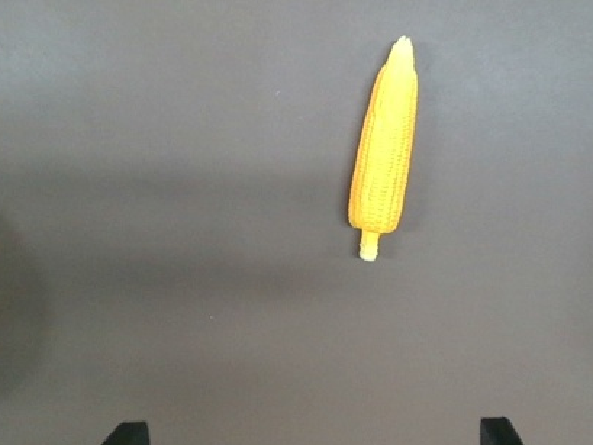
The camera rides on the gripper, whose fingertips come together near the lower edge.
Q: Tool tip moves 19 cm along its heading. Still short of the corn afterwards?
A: Yes.
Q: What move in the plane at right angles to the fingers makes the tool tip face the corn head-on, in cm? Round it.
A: 4 cm to the right, 8 cm up.
